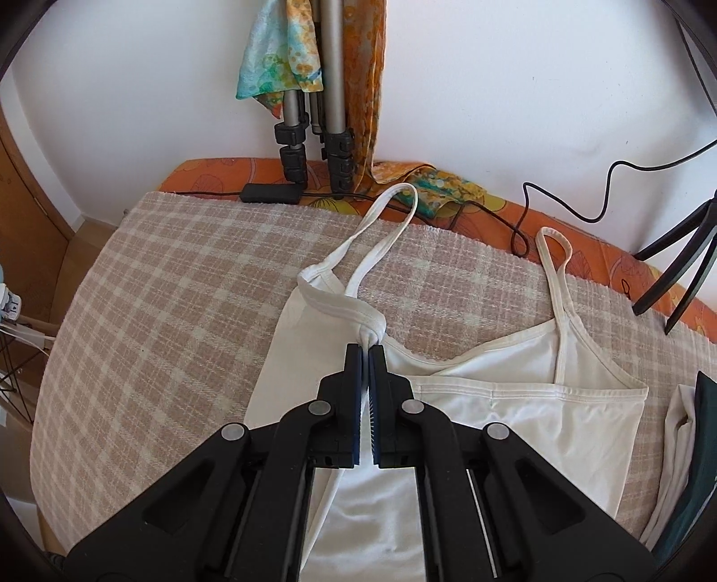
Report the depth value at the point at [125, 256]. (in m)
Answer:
Roughly 0.24 metres.
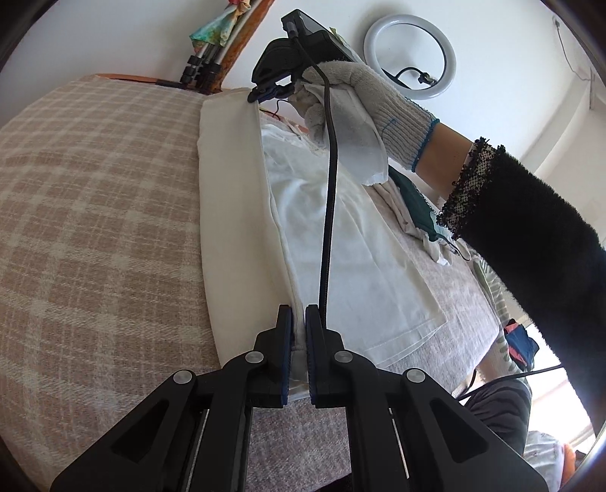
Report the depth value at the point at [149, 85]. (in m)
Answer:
Roughly 0.29 metres.
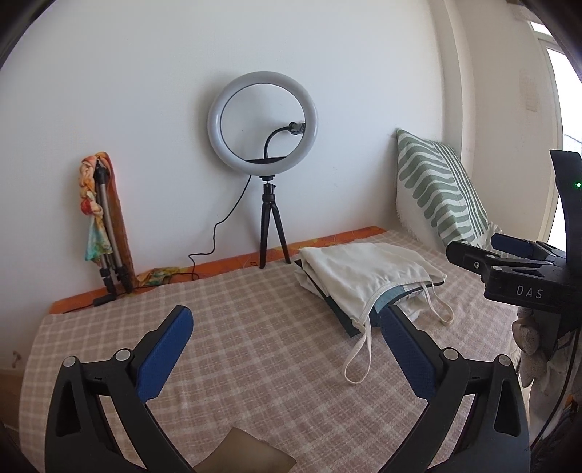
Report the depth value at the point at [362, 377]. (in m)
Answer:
Roughly 0.26 metres.
